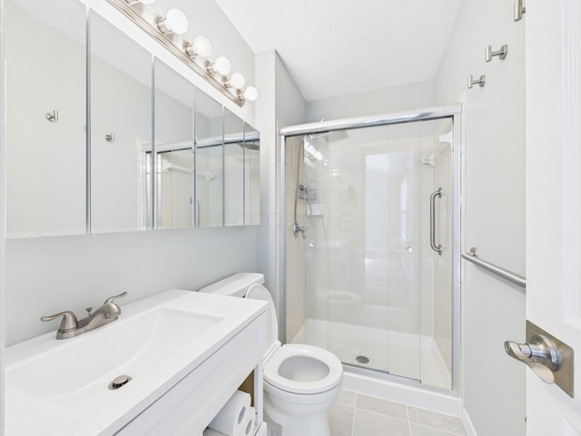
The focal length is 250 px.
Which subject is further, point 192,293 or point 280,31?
point 280,31

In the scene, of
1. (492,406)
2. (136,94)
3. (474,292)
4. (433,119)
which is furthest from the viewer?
(433,119)

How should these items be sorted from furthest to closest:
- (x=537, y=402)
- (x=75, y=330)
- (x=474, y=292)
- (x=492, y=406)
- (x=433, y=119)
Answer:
(x=433, y=119) → (x=474, y=292) → (x=492, y=406) → (x=75, y=330) → (x=537, y=402)

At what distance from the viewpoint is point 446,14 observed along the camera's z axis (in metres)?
1.54

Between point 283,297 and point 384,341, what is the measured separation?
915mm

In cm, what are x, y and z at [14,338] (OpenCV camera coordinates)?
(-73, 32, 66)

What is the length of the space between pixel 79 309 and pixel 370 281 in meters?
1.97

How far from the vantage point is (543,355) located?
0.40 metres

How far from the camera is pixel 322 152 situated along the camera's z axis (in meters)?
2.18

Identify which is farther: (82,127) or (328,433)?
(328,433)

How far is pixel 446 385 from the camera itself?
1.54m

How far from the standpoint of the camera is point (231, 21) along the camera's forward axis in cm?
161

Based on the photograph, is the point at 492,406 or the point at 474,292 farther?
the point at 474,292

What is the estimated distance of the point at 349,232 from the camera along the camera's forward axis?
2.21 meters

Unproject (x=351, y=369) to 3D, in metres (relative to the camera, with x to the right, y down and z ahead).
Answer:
(0.43, 1.08, 1.75)

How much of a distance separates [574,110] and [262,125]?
1.72 meters

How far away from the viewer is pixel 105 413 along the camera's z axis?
45cm

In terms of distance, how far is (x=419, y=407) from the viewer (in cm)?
153

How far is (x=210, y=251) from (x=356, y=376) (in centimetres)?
131

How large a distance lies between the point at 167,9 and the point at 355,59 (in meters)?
1.38

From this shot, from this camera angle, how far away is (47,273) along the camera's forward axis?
0.72m

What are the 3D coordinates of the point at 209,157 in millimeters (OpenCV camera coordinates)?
(-424, -312, 1302)

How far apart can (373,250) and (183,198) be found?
163 cm
